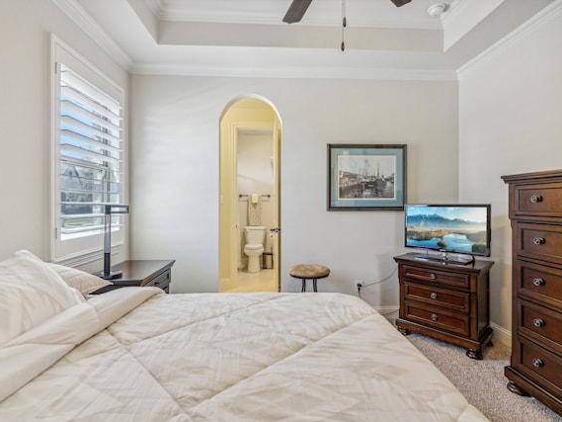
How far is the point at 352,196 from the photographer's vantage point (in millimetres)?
3161

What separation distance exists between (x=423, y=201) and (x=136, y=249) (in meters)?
3.13

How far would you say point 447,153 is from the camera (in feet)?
10.5

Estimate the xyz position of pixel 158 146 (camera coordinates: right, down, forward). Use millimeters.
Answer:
(-1277, -671, 3064)

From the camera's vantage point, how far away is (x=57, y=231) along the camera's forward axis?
2.01 metres

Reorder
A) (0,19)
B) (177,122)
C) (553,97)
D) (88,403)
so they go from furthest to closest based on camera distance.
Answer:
(177,122), (553,97), (0,19), (88,403)

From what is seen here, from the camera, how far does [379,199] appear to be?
316cm

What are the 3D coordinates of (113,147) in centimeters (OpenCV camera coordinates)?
(-154, -58, 271)

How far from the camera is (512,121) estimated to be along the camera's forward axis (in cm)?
251

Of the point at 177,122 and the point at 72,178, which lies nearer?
the point at 72,178

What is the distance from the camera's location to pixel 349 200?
3160mm

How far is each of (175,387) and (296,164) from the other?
257cm

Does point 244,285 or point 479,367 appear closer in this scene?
point 479,367

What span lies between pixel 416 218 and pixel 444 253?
40 cm

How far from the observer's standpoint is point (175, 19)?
8.59ft

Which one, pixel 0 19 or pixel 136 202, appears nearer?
pixel 0 19

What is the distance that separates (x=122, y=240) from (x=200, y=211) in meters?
0.78

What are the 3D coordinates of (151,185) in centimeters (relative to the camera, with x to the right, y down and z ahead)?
(-135, -27, 307)

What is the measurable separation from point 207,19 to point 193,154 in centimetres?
125

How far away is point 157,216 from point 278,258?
1374 mm

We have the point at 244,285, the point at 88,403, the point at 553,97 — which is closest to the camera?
the point at 88,403

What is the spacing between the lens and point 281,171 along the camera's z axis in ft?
10.4

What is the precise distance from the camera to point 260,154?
5818 millimetres
